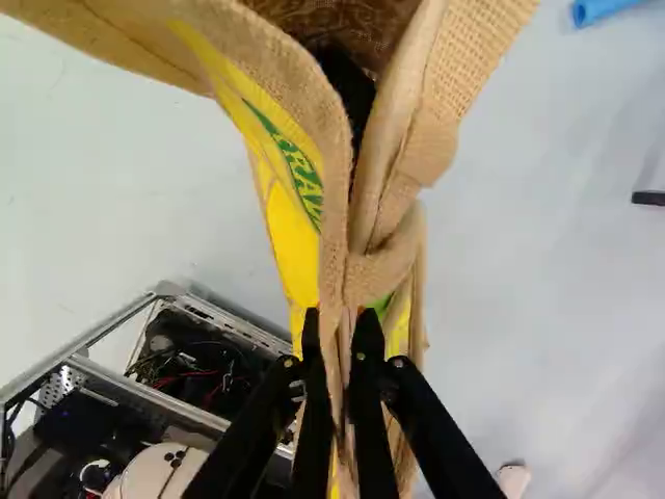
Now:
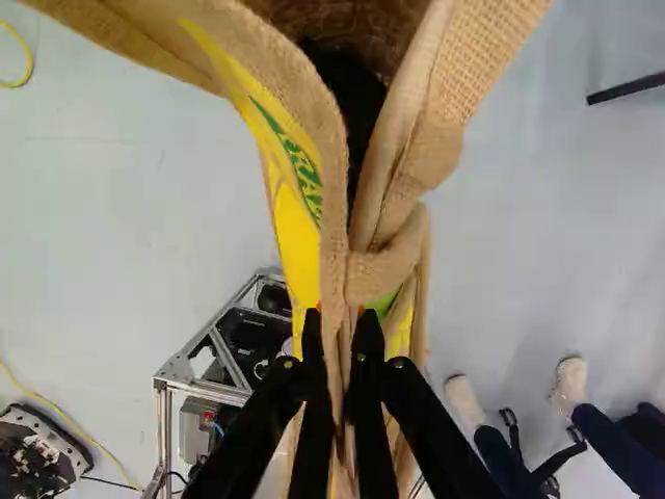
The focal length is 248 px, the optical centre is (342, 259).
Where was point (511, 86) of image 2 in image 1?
[561, 150]
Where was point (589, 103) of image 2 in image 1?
[633, 201]
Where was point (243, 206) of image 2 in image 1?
[167, 186]
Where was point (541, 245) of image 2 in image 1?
[529, 342]
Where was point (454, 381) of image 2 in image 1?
hidden
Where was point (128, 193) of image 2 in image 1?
out of view
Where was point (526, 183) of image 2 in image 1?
[537, 269]
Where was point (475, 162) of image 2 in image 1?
[490, 227]
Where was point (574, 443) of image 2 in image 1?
out of view
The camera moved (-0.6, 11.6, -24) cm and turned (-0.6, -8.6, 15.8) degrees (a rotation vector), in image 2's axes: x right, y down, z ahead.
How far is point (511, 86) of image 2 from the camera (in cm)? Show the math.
Same point in image 1: (561, 150)
Lens distortion: small
Corrected for the turn = (561, 150) rotated by (0.6, 8.6, -15.8) degrees = (591, 60)
Shift in x = 591 − 511 = 80 px
Pixels from centre = 591 − 342 = 249 px
Depth = (focal length × move right − pixels from centre × move ahead) / shift = (248 × (-0.6) − 249 × (-24)) / 80 = (-148.8 − (-5976)) / 80 = 5827.2 / 80 = 72.8 cm
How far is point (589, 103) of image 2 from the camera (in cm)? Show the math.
Same point in image 1: (633, 201)
Lens distortion: too large to triangulate
Depth ≈ 73.1 cm
